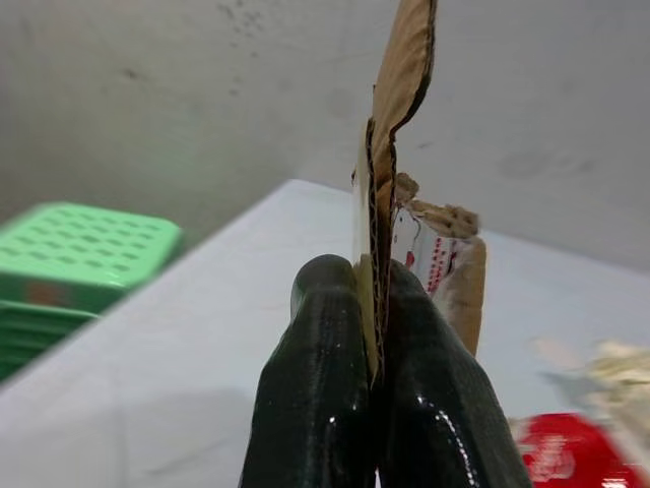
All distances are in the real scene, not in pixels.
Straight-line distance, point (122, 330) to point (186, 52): 0.684 m.
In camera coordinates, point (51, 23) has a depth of 0.820 m.
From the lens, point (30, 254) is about 0.620 m away.
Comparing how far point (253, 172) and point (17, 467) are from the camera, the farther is point (253, 172).
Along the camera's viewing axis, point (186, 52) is 0.808 m out.
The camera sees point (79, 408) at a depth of 0.234 m.
